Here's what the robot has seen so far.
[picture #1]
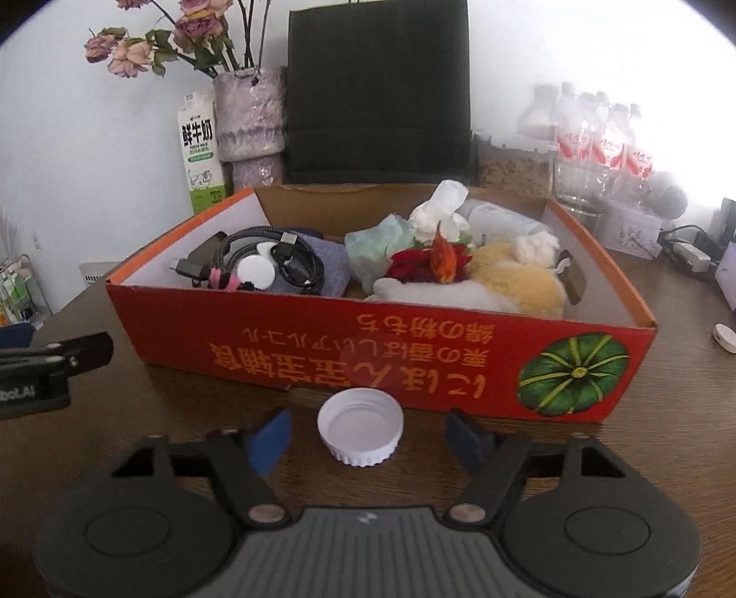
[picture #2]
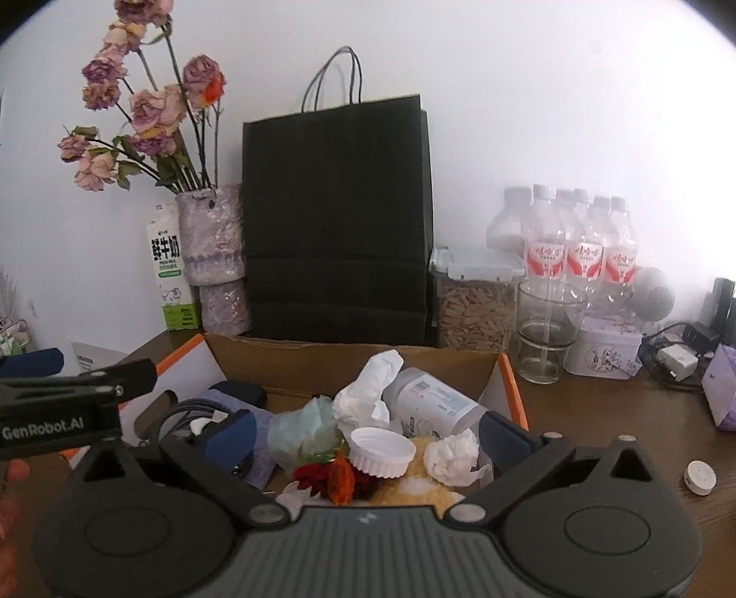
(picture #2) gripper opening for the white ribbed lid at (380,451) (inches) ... 1.5
